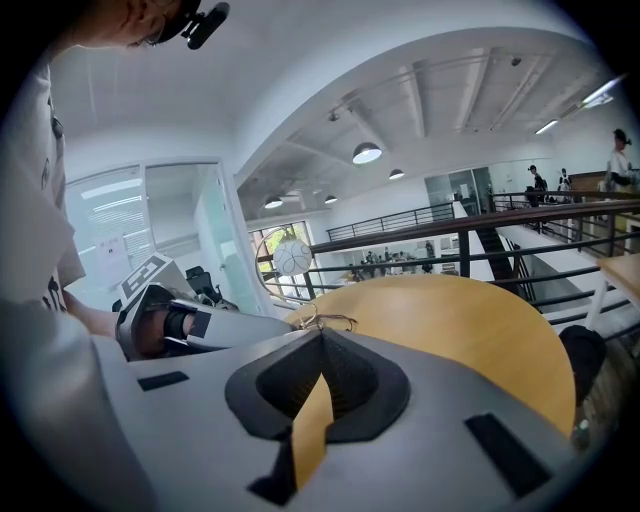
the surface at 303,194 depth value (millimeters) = 5247
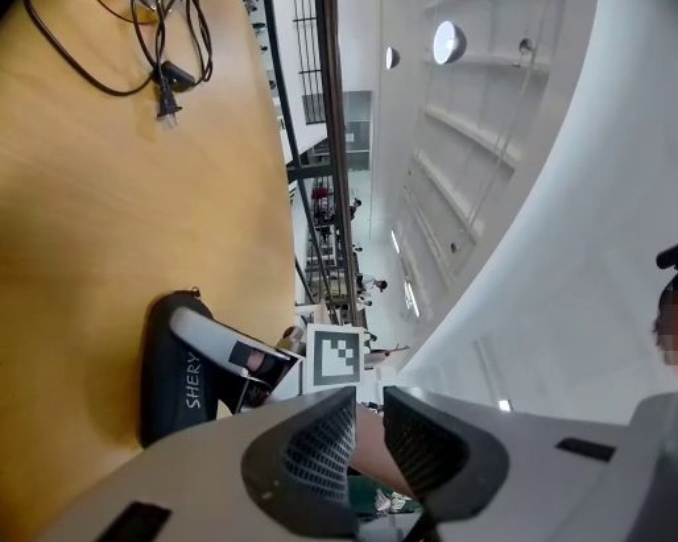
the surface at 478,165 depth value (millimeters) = 3154
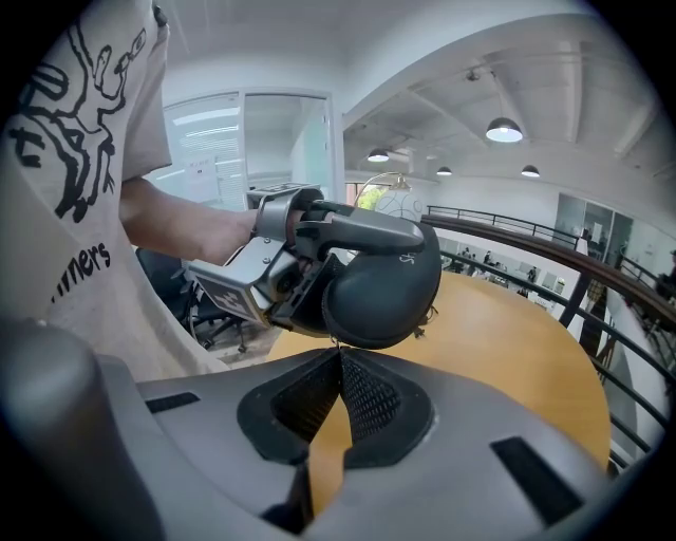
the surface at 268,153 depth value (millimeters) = 3510
